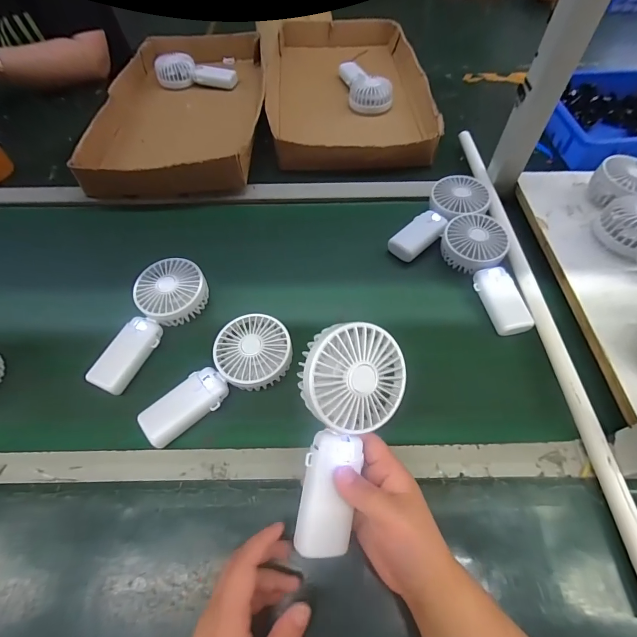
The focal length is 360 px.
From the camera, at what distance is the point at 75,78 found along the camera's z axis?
2.553 feet

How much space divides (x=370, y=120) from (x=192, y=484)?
0.717 meters

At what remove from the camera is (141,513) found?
0.345 meters

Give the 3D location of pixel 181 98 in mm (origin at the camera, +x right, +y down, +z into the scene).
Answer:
(-283, -453, 746)

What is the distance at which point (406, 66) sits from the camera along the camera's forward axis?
83.2cm

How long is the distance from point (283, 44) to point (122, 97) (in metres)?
0.409

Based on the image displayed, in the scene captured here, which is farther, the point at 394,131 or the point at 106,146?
the point at 394,131

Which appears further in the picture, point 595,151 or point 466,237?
point 595,151

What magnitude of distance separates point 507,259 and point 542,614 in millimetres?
396

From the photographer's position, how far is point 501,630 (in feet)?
0.827

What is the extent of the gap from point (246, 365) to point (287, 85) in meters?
0.686

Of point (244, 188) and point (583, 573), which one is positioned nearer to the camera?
point (583, 573)

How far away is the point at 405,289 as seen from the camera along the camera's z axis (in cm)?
59.3

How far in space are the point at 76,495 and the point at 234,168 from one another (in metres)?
0.480

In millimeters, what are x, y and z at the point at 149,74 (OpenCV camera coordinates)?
(-390, -564, 833)

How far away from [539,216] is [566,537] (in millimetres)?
415

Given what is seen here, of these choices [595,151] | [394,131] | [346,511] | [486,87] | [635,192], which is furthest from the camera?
[486,87]

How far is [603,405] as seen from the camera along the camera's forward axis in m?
0.407

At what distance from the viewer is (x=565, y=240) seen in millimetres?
506

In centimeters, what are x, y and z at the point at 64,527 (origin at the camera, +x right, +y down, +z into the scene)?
(-23.7, 19.5, 33.8)

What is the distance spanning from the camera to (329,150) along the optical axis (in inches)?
23.87

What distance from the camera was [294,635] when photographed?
24.8 centimetres

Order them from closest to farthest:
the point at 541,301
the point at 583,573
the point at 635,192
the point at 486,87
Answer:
1. the point at 583,573
2. the point at 541,301
3. the point at 635,192
4. the point at 486,87
